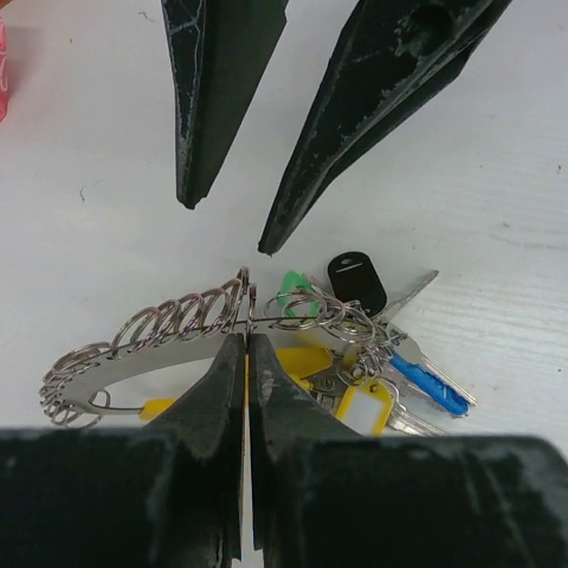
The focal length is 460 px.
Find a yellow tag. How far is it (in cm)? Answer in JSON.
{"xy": [363, 411], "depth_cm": 20.5}
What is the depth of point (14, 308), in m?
0.276
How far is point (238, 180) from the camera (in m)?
0.265
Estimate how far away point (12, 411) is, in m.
0.258
